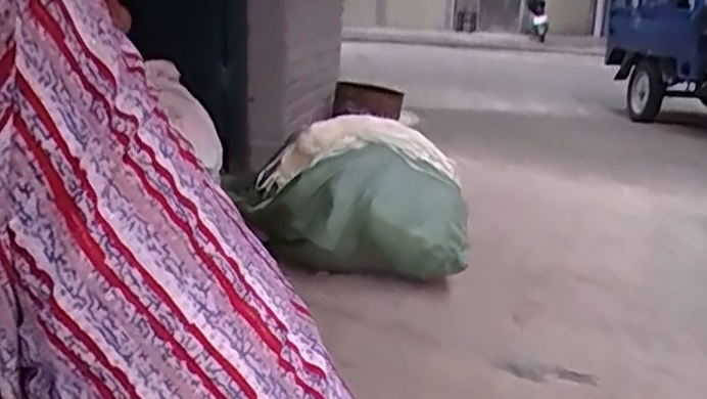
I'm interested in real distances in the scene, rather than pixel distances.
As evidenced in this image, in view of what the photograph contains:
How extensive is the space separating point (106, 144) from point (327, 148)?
1.706m

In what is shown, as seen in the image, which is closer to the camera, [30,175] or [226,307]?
[30,175]

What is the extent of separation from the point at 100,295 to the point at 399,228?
5.202 feet

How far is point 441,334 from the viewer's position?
1.629 meters

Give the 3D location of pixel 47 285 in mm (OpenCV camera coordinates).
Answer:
(-83, 23, 196)

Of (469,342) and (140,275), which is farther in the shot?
(469,342)

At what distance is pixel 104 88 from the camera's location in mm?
207

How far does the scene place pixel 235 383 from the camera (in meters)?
0.213

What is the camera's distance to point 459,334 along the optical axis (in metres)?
1.606

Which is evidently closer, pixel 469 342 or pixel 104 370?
pixel 104 370

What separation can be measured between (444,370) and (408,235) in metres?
0.387

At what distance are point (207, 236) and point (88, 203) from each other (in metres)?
0.038

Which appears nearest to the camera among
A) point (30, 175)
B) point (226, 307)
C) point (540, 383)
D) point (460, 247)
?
point (30, 175)

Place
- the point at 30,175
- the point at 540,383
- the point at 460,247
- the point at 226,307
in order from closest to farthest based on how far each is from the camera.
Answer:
the point at 30,175 < the point at 226,307 < the point at 540,383 < the point at 460,247

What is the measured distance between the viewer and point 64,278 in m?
0.193

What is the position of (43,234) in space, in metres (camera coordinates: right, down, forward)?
(-0.083, 0.009, 0.193)

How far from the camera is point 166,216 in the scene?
0.685 feet

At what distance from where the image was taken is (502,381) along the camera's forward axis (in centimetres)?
146.8

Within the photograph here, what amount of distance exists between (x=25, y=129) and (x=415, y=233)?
62.25 inches

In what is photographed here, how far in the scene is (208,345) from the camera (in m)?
0.209

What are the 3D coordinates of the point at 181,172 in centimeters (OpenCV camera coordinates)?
(-5.2, -0.8, 22.0)

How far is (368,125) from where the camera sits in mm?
1946

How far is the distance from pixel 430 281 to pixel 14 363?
165.1 centimetres
